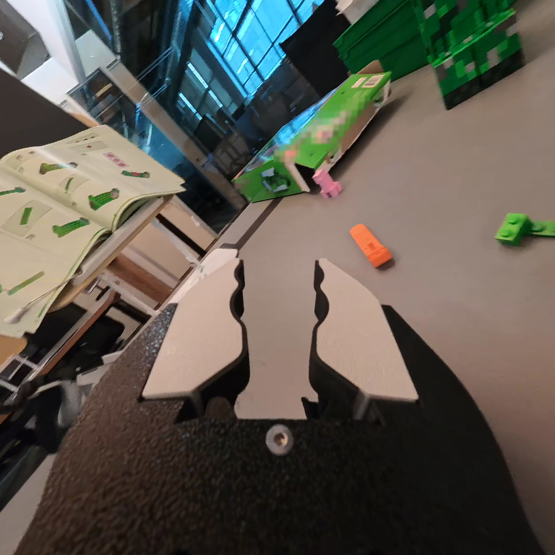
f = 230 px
What's the camera's distance to the green plate assembly near x=522, y=229, in m?
0.135 meters
For this photo, is the grey table near x=450, y=180 or pixel x=66, y=294 closer to the camera?
the grey table near x=450, y=180
closer to camera: the orange brick separator near x=371, y=249 or the open instruction booklet near x=69, y=210?
the orange brick separator
Depth estimate for pixel x=125, y=229, please. Report lengths in m.
0.380 meters
Tell me the distance from the viewpoint to pixel x=362, y=25. Report lengths in m.
0.447 meters
